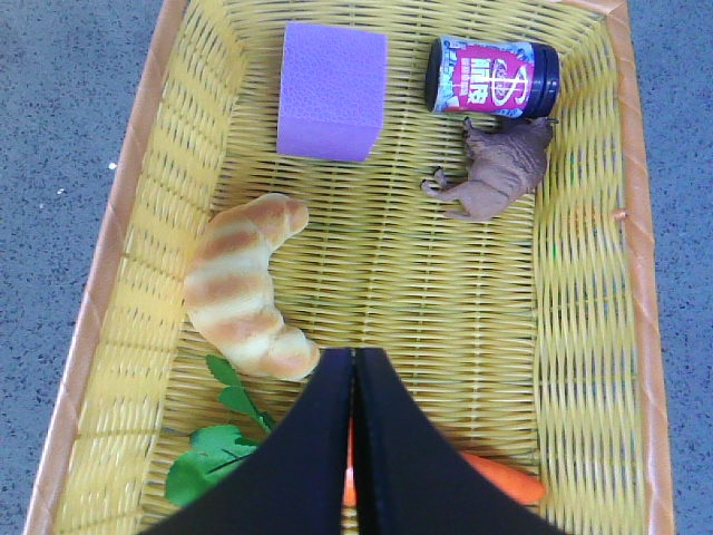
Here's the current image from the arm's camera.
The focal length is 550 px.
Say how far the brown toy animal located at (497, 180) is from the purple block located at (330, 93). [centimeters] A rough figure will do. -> 12 cm
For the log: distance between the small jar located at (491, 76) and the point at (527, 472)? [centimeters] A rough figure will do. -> 24 cm
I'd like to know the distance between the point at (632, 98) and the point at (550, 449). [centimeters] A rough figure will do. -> 22 cm
